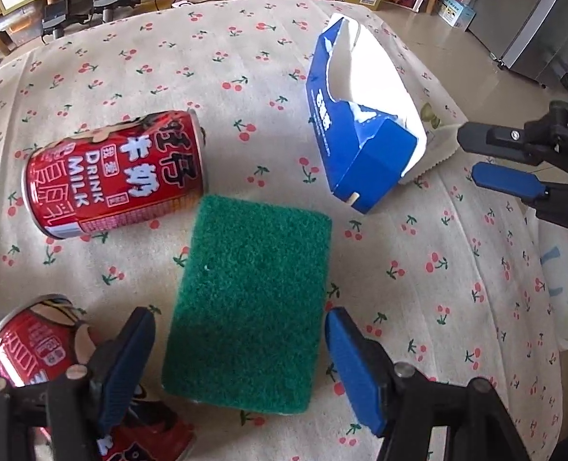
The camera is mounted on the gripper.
Depth comparison between point (271, 257) and point (8, 391): which is farther?
A. point (8, 391) B. point (271, 257)

B.

In this picture, how far from the camera is point (124, 133)?
A. 431 mm B. 167 mm C. 104 mm D. 268 mm

C.

From the camera, how far is point (191, 444)?
A. 28 mm B. 85 mm C. 40 mm D. 59 mm

B.

Is it the case that point (440, 85) lies farther from the camera than point (199, 233)?
A. Yes B. No

A.

how far apart point (191, 444) and point (440, 85)
A. 205 mm B. 341 mm

B.

I'd like the distance from the camera to point (285, 393).
A. 191 mm B. 98 mm C. 50 mm

B.

Give me the direct distance from point (271, 257) to point (8, 391).
A. 477 mm B. 108 mm C. 178 mm D. 291 mm

B.

